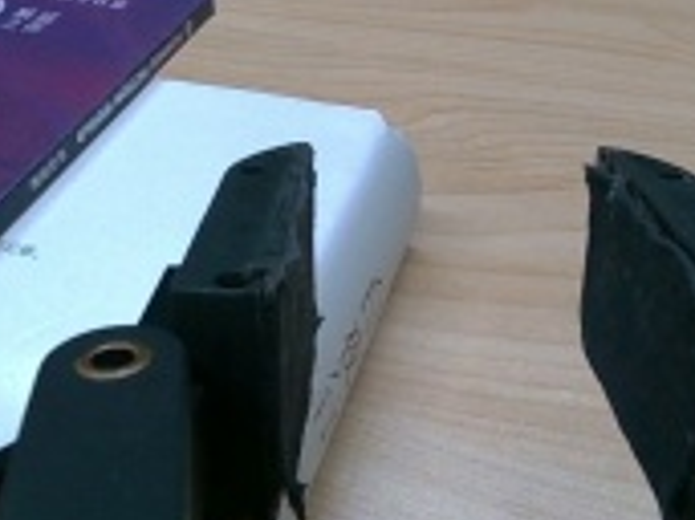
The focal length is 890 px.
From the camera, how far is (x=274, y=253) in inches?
3.17

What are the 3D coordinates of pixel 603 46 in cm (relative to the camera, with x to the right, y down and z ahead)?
(8.6, -7.1, 28.8)

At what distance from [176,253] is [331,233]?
0.030m

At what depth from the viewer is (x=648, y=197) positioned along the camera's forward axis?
0.089 m

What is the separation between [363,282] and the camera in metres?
0.180

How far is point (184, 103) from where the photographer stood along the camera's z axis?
0.205 meters

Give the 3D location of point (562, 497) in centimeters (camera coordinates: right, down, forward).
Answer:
(4.2, 4.6, 17.3)

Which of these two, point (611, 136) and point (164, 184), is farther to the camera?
point (611, 136)

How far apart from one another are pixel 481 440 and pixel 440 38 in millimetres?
159

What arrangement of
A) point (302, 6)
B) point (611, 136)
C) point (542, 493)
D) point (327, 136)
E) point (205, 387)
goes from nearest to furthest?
point (205, 387) < point (542, 493) < point (327, 136) < point (611, 136) < point (302, 6)

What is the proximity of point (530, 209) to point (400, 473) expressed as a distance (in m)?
0.086

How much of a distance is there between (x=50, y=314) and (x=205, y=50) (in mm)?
158

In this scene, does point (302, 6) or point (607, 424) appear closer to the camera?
point (607, 424)

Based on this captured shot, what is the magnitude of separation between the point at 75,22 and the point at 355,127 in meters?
0.081

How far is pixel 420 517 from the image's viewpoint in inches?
6.73

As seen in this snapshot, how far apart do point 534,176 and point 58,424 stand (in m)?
0.194

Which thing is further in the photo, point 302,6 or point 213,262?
point 302,6

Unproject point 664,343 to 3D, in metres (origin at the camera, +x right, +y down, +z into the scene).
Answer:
(0.030, 0.008, 0.082)

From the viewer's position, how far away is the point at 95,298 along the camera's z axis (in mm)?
162

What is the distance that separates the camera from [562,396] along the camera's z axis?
0.621 feet

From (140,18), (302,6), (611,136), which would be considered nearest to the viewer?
(140,18)

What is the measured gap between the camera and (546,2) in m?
0.310

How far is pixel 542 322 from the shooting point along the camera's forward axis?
0.204 m
